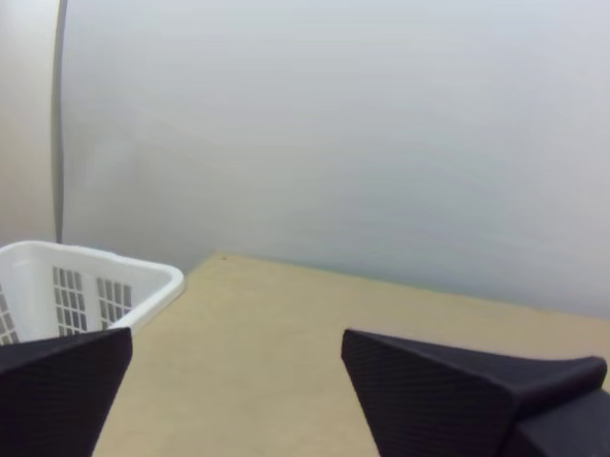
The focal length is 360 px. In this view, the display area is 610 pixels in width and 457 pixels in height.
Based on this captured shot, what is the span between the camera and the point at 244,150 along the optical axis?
0.563 metres

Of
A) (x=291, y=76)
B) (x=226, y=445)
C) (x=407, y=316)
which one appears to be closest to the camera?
(x=226, y=445)

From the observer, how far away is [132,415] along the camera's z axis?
0.234m

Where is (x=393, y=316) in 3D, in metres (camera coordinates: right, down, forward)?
(0.124, 0.116, 0.466)

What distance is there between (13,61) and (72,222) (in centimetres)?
44.9

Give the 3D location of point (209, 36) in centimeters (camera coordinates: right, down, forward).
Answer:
(-14.6, -32.6, 52.2)

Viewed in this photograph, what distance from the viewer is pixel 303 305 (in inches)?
18.33

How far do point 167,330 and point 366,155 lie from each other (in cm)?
38.2

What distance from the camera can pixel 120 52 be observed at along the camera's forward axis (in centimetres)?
54.3

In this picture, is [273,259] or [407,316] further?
[273,259]

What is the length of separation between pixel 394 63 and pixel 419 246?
0.290m

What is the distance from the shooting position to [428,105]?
0.511 metres

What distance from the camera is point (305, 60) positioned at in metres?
0.517

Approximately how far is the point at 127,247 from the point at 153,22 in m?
0.441

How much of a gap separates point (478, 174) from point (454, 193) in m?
0.052

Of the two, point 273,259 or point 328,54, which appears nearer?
point 328,54

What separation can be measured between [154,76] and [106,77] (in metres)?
0.110

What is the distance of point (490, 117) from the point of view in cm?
50.0

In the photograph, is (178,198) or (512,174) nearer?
(512,174)

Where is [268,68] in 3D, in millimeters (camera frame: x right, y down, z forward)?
(-48, -255, 526)

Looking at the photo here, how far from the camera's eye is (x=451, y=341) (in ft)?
1.357

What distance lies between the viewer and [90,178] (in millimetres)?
617

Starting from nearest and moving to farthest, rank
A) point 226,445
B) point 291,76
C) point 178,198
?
1. point 226,445
2. point 291,76
3. point 178,198
